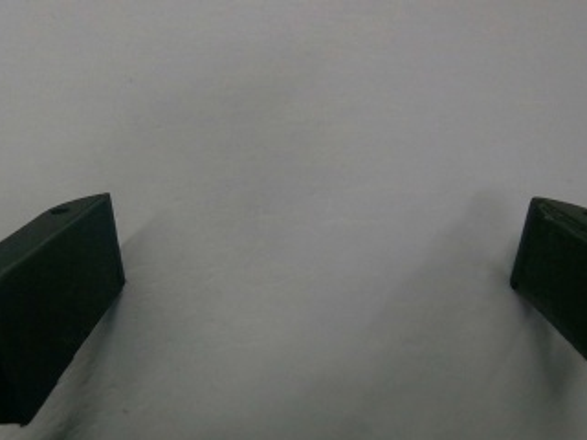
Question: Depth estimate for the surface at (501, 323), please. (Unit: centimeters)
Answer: 9 centimetres

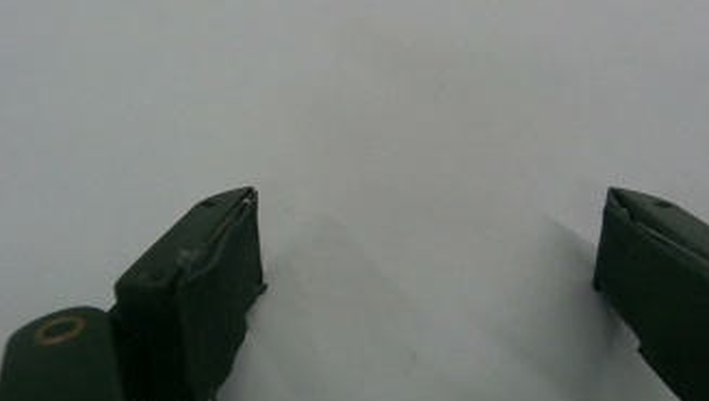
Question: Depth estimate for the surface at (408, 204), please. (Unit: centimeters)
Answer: 12 centimetres

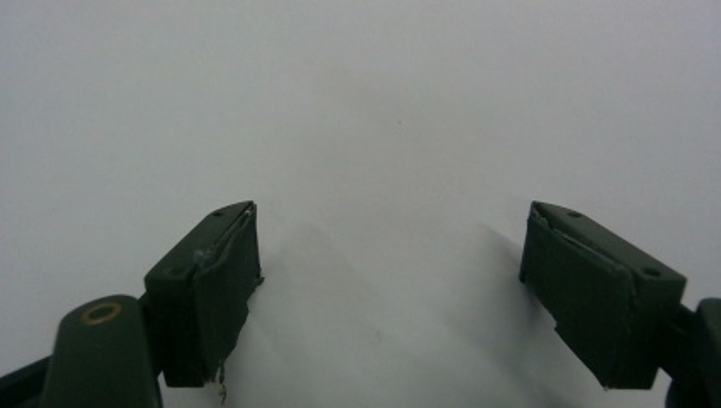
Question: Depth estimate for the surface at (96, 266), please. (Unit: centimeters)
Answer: 11 centimetres

